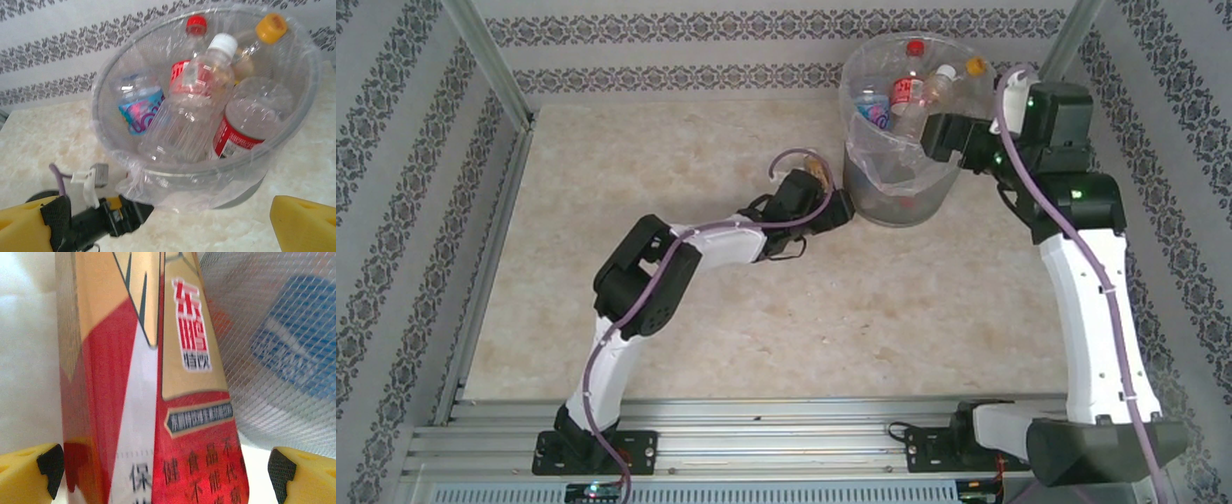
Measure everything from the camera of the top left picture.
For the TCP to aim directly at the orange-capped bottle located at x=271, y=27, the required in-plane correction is 4.6 inches to the right and 2.9 inches up.
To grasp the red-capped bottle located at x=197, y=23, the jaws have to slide right.
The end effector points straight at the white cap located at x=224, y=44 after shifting 2.5 inches to the right and 2.2 inches up.
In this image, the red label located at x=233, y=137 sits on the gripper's right.
